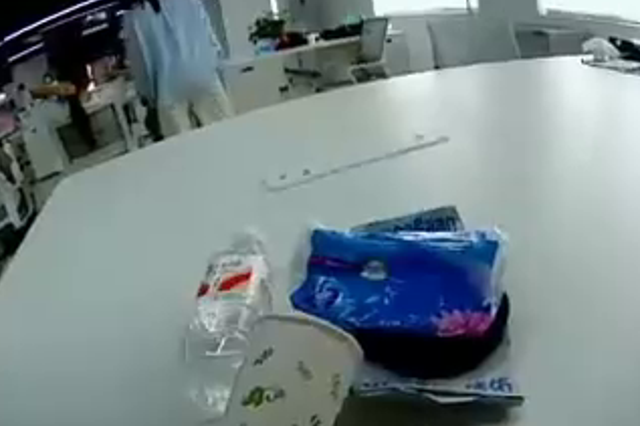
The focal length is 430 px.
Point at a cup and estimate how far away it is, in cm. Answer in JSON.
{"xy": [295, 374], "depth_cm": 19.5}
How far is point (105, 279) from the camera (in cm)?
43.6
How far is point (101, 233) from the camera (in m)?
0.551
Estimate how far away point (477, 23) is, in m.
3.104
